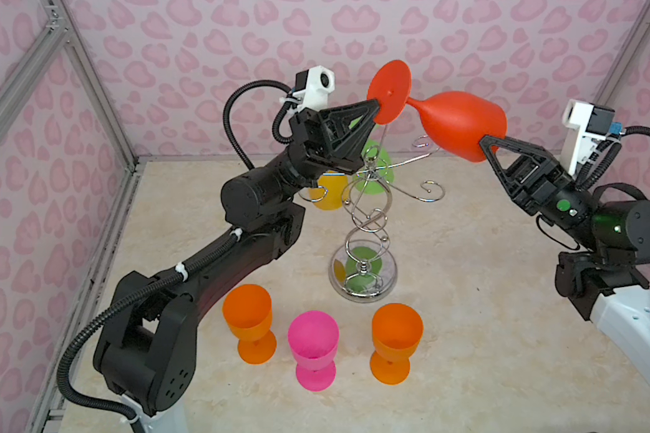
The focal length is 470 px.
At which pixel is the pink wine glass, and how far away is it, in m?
(315, 351), 0.730 m
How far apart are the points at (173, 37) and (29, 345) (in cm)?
67.6
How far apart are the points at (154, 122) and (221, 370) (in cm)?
63.9
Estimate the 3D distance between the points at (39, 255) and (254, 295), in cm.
45.5
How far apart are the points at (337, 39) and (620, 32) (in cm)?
60.9
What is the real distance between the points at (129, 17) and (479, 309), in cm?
93.8
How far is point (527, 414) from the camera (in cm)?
82.8
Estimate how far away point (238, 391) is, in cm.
85.5
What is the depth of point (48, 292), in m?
0.94
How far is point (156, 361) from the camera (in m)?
0.47
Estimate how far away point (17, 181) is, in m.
0.86
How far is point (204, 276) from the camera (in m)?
0.53
